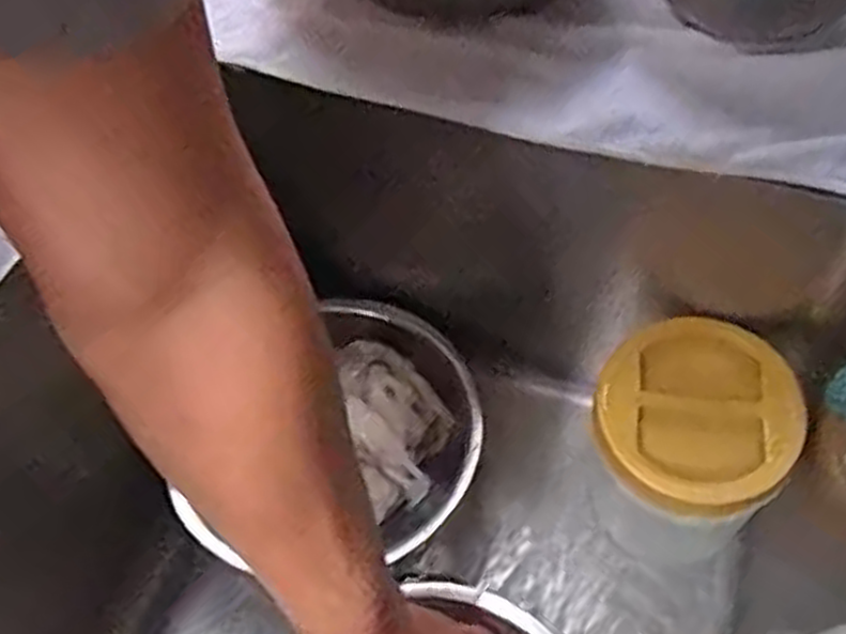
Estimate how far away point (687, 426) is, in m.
0.556
